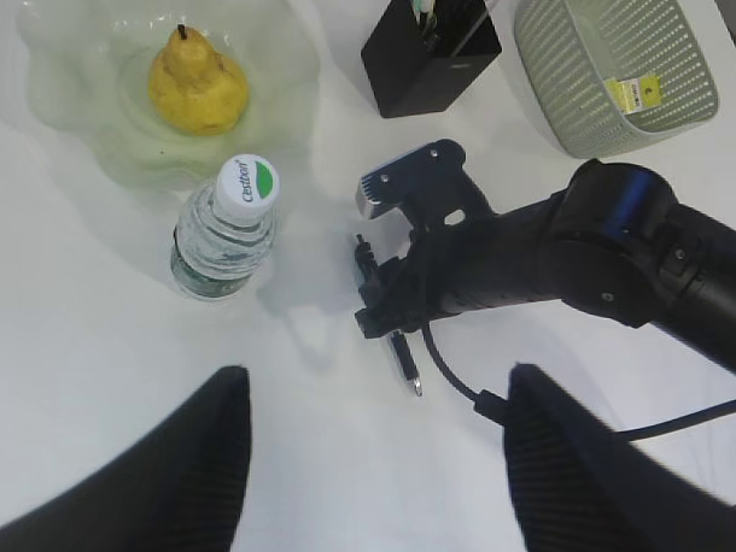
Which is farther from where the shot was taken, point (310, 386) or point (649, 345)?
point (649, 345)

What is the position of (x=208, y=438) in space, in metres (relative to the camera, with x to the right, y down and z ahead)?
(-0.024, 0.025, 0.092)

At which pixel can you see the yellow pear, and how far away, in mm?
(197, 84), 433 mm

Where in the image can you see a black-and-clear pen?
[407,360]

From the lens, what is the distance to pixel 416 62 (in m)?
0.489

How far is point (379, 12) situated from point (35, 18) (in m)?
0.316

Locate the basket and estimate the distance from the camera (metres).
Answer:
(585,54), 0.553 metres

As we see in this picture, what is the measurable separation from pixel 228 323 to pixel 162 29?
10.06 inches

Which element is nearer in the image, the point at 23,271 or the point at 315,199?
the point at 23,271

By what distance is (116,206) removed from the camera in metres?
0.454

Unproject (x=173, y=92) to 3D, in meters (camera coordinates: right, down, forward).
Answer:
(-0.145, -0.137, 0.437)

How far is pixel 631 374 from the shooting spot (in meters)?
0.595

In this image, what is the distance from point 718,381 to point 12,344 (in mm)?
654

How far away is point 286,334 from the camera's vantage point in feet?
1.569

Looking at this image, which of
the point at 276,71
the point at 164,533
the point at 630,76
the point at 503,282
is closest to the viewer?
the point at 164,533

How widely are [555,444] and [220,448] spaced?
5.3 cm

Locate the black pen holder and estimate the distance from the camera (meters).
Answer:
(428, 60), 0.475 meters

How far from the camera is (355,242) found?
0.521 metres

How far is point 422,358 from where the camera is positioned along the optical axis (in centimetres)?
51.7

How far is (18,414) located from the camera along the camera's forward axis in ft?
1.312

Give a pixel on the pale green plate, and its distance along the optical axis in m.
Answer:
(72, 113), 0.427 m

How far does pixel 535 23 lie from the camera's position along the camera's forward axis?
1.983 ft

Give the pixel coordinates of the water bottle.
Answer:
(229, 224)
